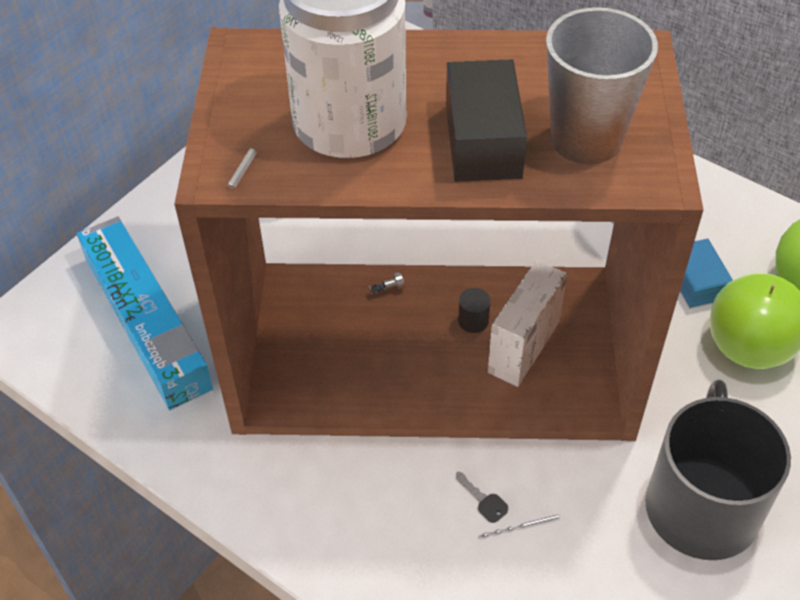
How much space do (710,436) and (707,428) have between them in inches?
0.49

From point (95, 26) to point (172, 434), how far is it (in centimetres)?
37.4

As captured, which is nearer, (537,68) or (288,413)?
(537,68)

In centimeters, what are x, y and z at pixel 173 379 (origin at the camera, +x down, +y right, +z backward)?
(6.6, -18.7, -92.8)

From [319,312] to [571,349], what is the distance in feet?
0.737

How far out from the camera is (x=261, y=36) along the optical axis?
0.822 metres

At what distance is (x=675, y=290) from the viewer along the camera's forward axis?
0.773 meters

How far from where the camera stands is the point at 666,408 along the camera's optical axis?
95.0 centimetres

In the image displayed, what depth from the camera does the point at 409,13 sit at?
2.596 m

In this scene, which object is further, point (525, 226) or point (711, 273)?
point (525, 226)

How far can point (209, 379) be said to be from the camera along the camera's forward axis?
0.953 meters

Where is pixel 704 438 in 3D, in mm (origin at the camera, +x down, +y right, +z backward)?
(110, 241, -891)

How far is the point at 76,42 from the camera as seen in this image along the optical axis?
99.9 centimetres

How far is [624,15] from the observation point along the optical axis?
0.703 meters

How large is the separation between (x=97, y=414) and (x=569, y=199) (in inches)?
18.26

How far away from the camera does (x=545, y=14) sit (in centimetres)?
135.0

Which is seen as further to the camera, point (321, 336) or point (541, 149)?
point (321, 336)
